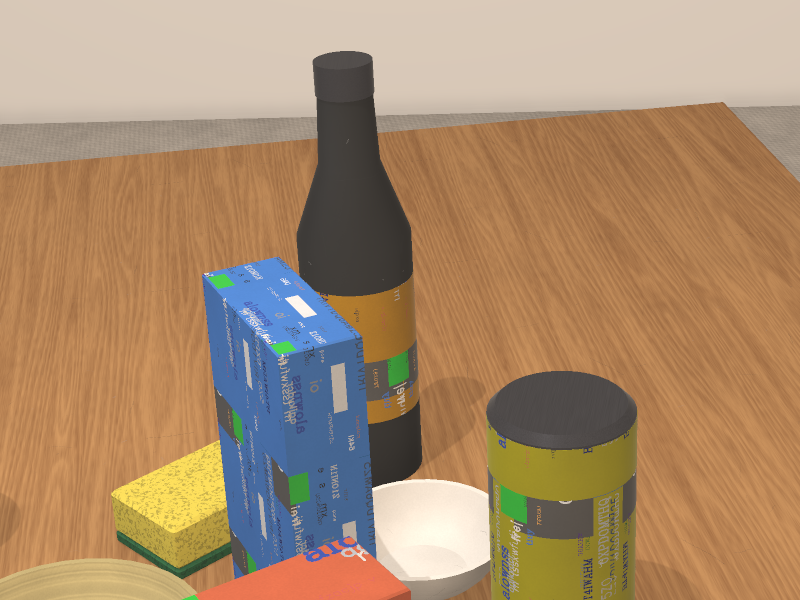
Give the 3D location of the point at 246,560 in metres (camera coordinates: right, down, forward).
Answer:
(-0.071, 0.120, 0.783)

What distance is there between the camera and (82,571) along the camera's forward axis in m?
0.799

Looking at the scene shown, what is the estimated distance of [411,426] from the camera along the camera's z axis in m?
0.914

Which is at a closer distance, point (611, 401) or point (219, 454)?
point (611, 401)

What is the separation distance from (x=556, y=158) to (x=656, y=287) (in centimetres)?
25.2

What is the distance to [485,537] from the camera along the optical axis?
2.758 ft

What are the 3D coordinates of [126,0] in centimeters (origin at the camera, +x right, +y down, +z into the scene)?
(-52.8, -57.9, 327.3)

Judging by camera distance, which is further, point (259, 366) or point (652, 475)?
point (652, 475)

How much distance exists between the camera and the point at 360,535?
0.718 m

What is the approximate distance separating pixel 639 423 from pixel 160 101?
8.246 ft

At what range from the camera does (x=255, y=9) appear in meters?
3.263

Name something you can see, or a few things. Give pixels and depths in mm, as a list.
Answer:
- bowl (432,535): 858 mm

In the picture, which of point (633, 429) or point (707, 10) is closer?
point (633, 429)

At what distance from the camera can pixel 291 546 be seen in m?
0.709

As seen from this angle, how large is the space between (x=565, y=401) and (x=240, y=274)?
6.00 inches

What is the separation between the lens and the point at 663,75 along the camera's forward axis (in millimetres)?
3266

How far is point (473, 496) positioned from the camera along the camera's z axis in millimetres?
852

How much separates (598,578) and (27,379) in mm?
446
